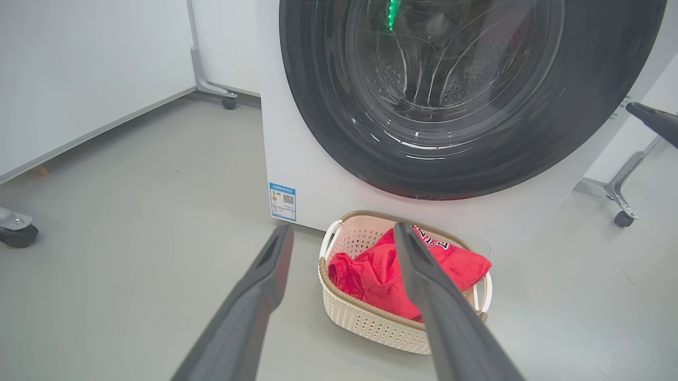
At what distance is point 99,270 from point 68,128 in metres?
0.556

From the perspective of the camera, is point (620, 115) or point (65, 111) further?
point (65, 111)

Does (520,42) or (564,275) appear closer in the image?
(520,42)

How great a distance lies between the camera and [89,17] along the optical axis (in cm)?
66.4

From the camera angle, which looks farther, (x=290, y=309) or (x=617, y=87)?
(x=290, y=309)

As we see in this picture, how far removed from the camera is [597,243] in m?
0.776

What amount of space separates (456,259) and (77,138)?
107.2 centimetres

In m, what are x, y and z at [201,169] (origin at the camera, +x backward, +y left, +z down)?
(-0.724, 0.395, -0.095)

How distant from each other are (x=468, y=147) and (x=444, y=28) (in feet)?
0.616

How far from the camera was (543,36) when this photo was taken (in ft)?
1.112

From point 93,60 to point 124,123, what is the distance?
0.198 metres

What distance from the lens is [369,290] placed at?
433 millimetres

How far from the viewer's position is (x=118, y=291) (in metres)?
0.431

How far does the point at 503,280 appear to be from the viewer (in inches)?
24.55

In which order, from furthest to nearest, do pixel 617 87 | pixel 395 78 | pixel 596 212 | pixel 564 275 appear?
pixel 596 212
pixel 564 275
pixel 395 78
pixel 617 87

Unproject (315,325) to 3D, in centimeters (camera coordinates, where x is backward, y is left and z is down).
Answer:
(-46.7, 4.6, 22.2)

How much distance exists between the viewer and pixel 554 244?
0.744 m

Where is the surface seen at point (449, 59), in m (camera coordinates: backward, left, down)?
(-0.414, -0.175, -0.234)

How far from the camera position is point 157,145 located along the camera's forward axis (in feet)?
2.537

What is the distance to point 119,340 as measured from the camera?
0.380 meters

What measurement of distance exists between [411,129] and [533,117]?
0.179m

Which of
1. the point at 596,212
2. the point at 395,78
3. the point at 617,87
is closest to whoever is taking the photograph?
the point at 617,87

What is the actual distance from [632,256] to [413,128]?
88.0cm
